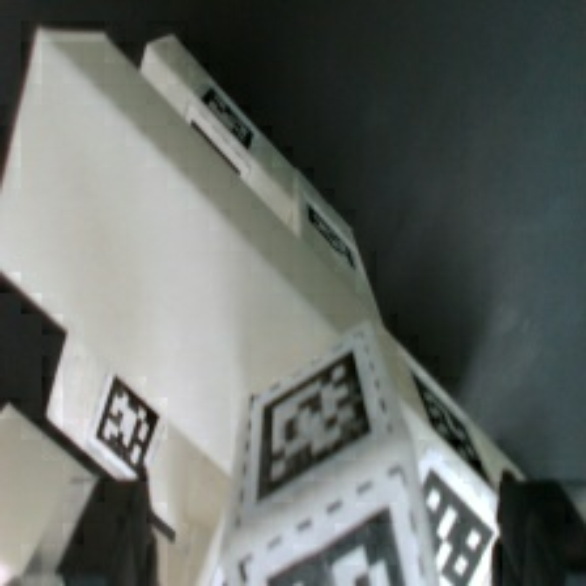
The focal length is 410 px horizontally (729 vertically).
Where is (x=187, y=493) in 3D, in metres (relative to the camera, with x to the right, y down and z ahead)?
(-0.048, 0.050, 0.180)

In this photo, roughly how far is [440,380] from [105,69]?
0.551 feet

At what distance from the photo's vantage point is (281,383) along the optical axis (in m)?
0.089

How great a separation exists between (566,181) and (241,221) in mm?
167

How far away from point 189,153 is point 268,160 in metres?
0.072

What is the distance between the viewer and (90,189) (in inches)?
3.30

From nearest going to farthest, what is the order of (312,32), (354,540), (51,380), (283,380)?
(354,540)
(283,380)
(312,32)
(51,380)

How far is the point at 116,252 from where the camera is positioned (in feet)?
0.283

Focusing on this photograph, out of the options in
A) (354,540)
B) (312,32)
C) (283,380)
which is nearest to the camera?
(354,540)

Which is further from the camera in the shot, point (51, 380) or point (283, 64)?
point (51, 380)

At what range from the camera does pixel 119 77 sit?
9.4 centimetres

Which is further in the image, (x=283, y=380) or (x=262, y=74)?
(x=262, y=74)

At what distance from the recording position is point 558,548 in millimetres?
65

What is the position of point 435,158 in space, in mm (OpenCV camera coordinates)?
(62, -33, 185)

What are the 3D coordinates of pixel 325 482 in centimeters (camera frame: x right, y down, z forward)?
(0.4, 1.7, 6.3)

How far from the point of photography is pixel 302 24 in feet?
0.569

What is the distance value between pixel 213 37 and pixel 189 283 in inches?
4.12

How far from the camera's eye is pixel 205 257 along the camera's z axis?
87mm

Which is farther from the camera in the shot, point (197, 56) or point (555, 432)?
point (555, 432)

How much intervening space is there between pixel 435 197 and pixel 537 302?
0.059 m

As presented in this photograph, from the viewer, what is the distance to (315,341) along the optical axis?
0.090 m

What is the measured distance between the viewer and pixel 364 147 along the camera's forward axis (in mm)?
183
